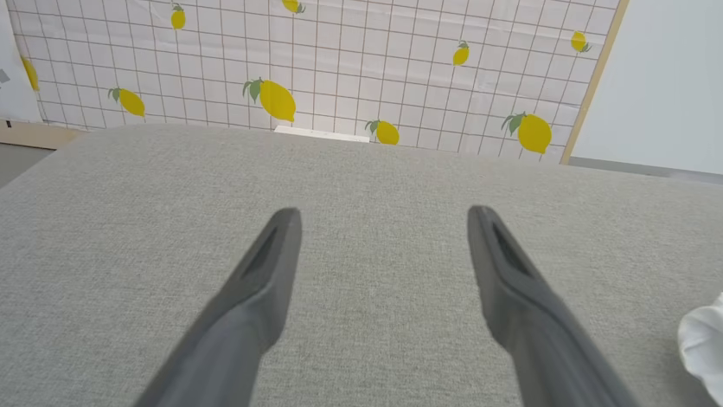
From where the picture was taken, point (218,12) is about 83.0 centimeters away.
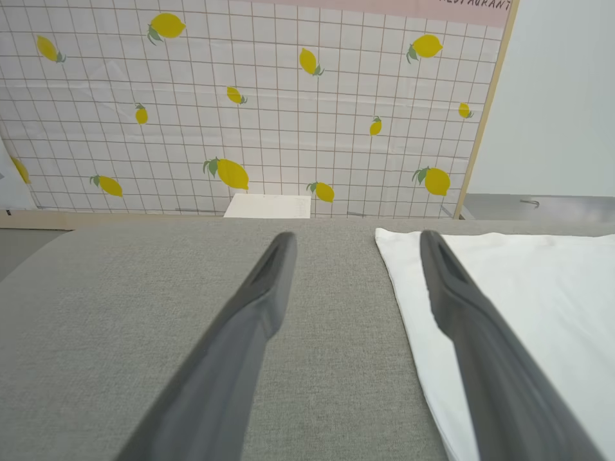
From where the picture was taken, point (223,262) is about 33.1 centimeters away.
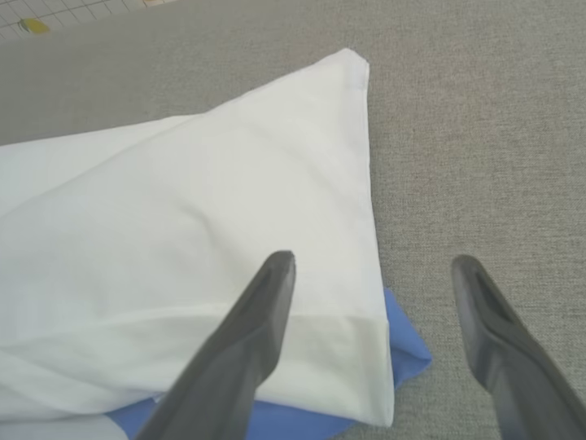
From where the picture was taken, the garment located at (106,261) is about 19.7 centimeters away.
